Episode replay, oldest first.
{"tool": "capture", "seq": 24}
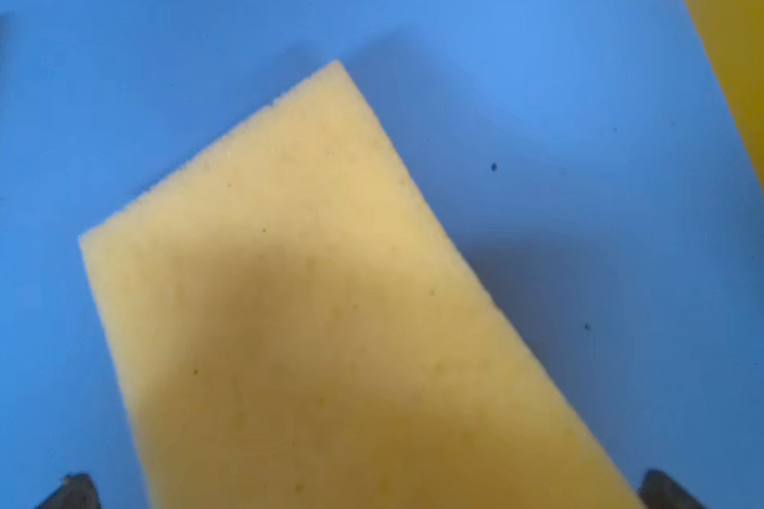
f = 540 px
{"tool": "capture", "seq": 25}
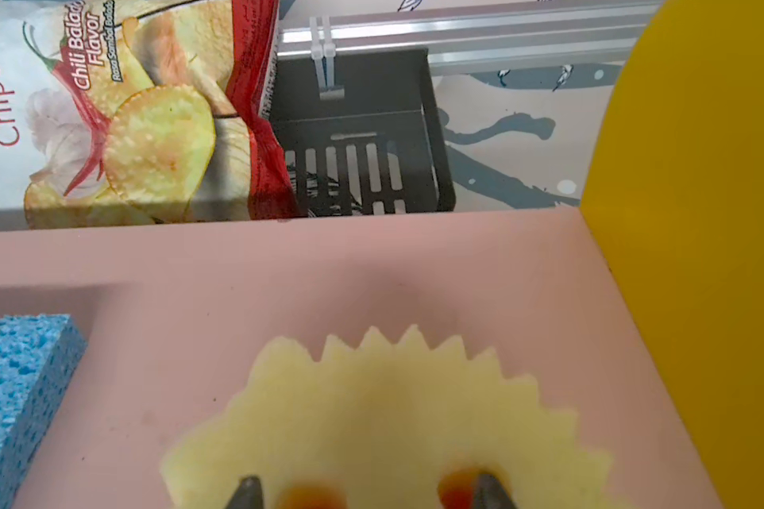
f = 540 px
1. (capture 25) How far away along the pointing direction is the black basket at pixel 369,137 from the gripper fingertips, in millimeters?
Estimated 285mm.
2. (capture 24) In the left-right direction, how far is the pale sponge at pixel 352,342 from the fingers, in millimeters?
2mm left.
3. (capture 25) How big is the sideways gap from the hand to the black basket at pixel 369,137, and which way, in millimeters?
My estimate is 5mm right.
